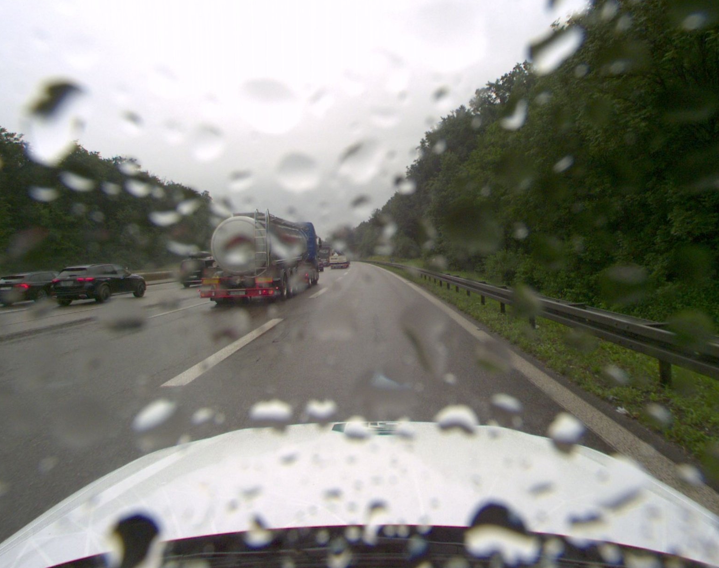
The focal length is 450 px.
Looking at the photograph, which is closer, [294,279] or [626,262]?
[626,262]

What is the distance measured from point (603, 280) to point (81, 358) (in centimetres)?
1652

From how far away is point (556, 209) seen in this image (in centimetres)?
1914

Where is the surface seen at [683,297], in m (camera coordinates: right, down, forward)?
(8.38, 0.34, 11.60)

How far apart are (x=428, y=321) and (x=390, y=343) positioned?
2615 mm

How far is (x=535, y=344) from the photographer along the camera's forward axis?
693 cm

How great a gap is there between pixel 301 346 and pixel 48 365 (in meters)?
3.81

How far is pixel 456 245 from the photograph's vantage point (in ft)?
137

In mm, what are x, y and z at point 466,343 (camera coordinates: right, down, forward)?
(1804, 977, 7648)

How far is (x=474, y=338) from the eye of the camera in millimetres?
8169

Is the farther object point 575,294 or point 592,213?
point 575,294

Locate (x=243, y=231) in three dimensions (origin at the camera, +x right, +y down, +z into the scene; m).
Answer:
(-3.79, -1.73, 14.74)

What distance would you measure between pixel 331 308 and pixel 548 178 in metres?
11.8

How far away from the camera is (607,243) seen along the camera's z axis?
1624cm

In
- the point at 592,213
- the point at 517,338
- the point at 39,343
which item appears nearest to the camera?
the point at 517,338

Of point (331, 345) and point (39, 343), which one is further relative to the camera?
point (39, 343)

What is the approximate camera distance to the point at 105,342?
891 cm

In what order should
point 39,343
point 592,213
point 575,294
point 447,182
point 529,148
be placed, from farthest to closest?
point 447,182 → point 529,148 → point 575,294 → point 592,213 → point 39,343

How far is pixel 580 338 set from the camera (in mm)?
7245

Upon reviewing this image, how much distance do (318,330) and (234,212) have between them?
781cm

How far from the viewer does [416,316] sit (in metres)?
11.2

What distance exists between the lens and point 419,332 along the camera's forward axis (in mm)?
8818

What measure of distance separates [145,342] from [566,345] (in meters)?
7.34
